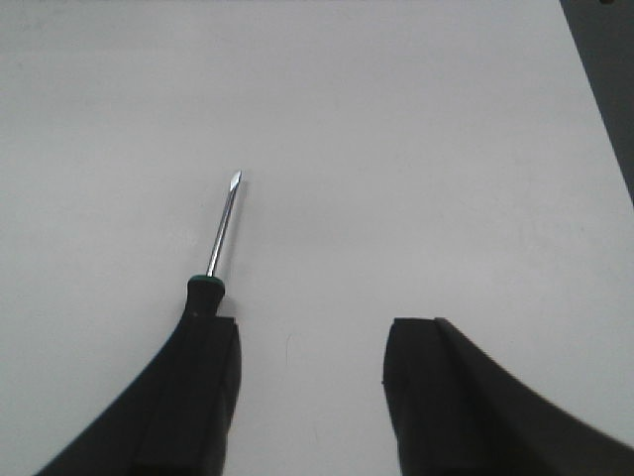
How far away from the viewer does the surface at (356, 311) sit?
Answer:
Roughly 13.2 inches.
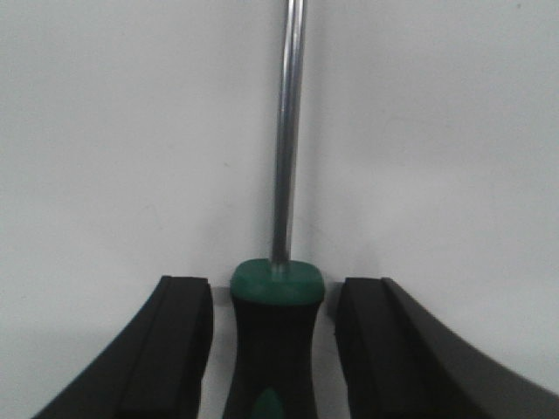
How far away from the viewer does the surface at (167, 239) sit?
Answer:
Roughly 5.3 inches.
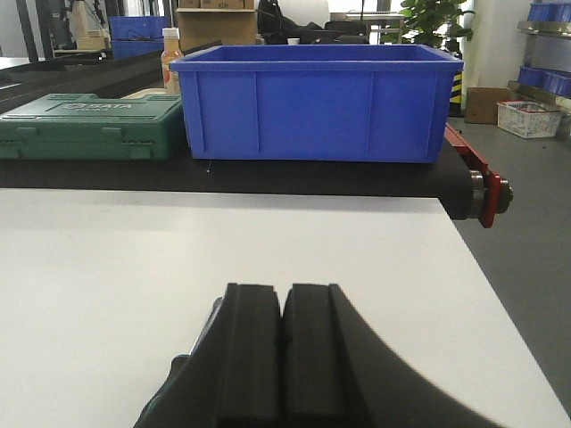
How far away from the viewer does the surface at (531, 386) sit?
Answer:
Roughly 14.7 inches.
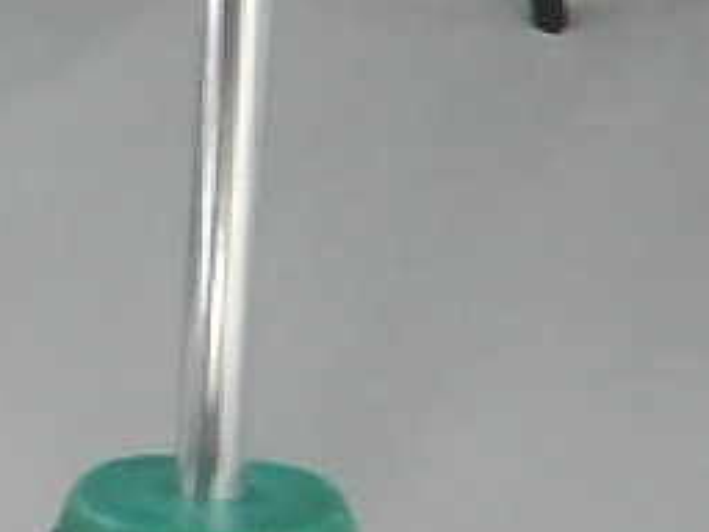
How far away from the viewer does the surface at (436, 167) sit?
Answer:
Roughly 70.4 inches.
